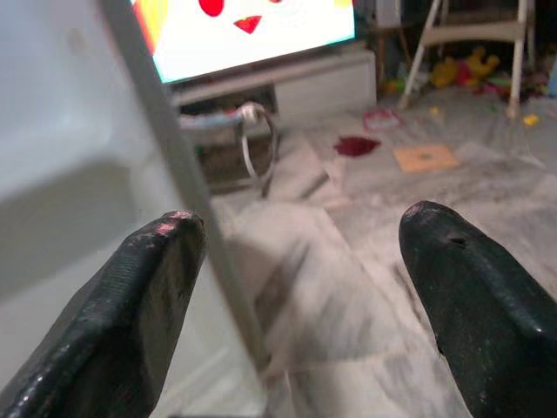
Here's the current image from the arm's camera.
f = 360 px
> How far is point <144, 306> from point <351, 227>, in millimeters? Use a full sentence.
A straight line from point <144, 306> to point <351, 227> would be 1107 mm long.
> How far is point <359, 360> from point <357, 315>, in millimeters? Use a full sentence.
A straight line from point <359, 360> to point <357, 315> would be 116 mm long.
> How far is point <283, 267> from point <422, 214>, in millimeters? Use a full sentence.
A straight line from point <283, 267> to point <422, 214> would be 963 mm long.
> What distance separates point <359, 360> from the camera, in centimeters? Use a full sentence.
The estimated depth of point <359, 360> from the camera is 76.9 cm.
